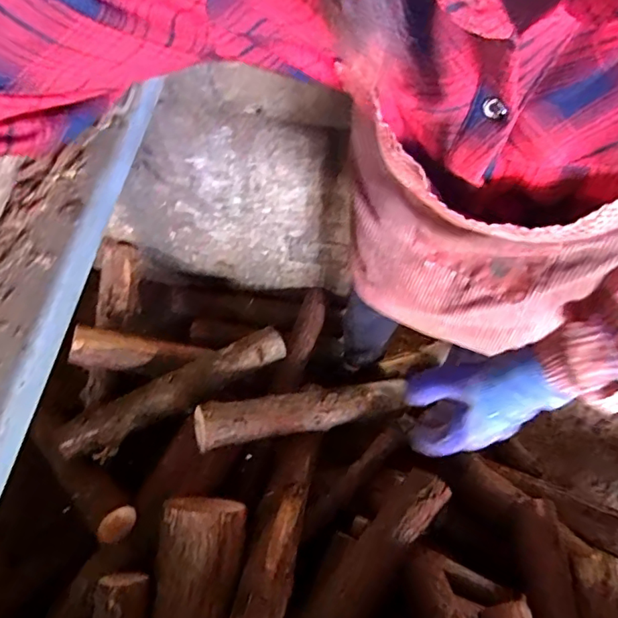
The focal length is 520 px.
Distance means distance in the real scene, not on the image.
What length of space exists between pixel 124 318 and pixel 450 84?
1.141 meters

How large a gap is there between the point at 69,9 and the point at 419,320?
0.774 metres

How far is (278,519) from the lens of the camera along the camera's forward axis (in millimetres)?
1014

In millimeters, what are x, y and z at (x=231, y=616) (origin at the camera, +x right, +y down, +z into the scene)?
(-134, 534, 905)

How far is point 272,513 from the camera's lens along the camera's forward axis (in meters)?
1.034

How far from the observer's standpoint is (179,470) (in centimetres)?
108.6

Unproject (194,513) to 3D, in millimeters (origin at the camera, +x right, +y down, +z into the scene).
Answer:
(-205, 367, 936)

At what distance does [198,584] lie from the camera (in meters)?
0.885

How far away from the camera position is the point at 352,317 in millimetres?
1132

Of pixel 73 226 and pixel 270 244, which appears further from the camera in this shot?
pixel 270 244

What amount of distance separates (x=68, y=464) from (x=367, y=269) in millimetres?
722

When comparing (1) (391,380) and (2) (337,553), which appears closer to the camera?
(2) (337,553)

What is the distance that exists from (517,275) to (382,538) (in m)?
0.629

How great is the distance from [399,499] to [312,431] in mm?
238

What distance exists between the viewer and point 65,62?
0.243 metres

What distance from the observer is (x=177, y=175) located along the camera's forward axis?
100.3 cm

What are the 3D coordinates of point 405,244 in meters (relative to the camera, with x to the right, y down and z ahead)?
(0.135, -0.090, 0.729)

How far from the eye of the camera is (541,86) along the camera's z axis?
223 millimetres

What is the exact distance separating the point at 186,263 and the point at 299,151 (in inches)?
22.22

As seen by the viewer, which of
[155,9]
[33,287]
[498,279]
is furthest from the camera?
[498,279]

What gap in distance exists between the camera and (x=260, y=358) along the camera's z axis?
3.892 ft

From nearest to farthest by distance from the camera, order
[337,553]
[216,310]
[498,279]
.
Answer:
[498,279] → [337,553] → [216,310]

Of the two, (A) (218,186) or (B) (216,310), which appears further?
(B) (216,310)
